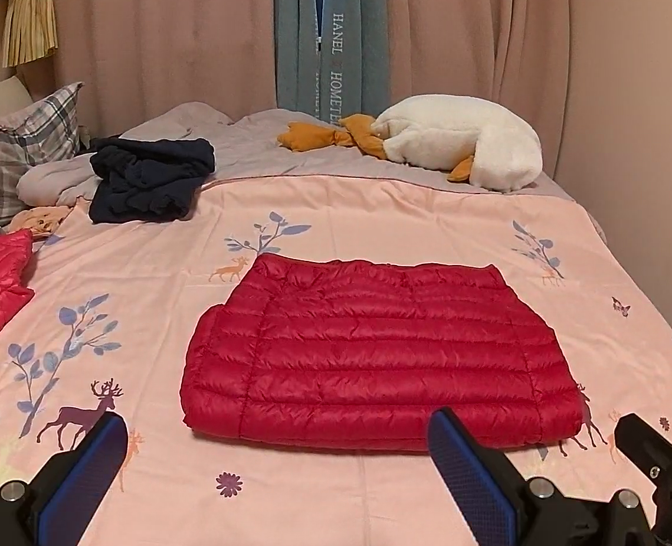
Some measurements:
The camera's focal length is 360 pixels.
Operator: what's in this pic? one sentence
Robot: A gripper is over a bed with pink deer-print bedding, a red quilted puffer item in the middle, and dark clothing, a plaid pillow and a white plush toy toward the back.
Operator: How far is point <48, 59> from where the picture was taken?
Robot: I'd estimate 1.036 meters.
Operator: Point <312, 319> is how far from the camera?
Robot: About 0.375 meters from the camera.
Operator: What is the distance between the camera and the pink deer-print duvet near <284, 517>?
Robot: 0.260 meters.
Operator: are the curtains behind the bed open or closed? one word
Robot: closed
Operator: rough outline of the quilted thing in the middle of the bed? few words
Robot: roughly a trapezoid
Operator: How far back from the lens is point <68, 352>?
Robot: Roughly 0.392 meters.
